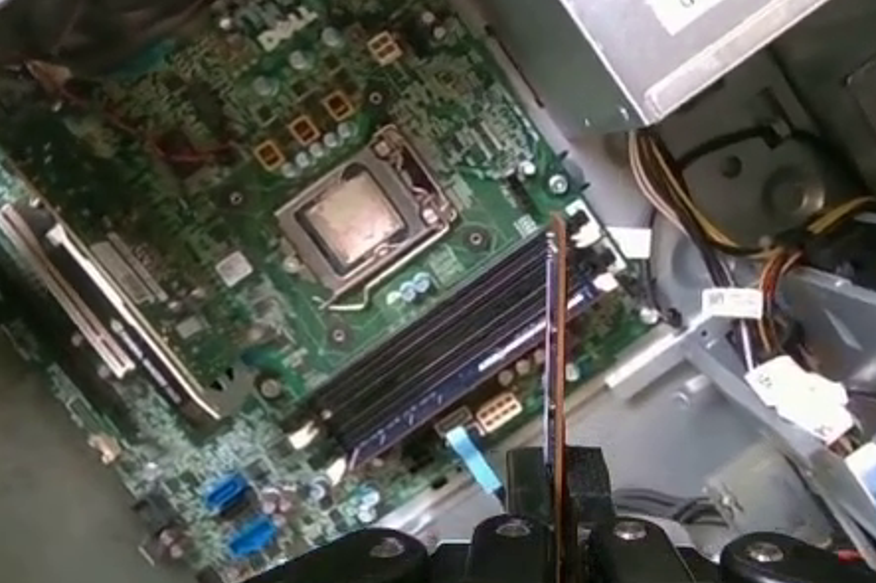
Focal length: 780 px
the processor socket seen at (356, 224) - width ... 6.7 centimetres
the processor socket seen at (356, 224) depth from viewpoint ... 34.0 centimetres
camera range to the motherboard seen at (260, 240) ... 34.4 centimetres
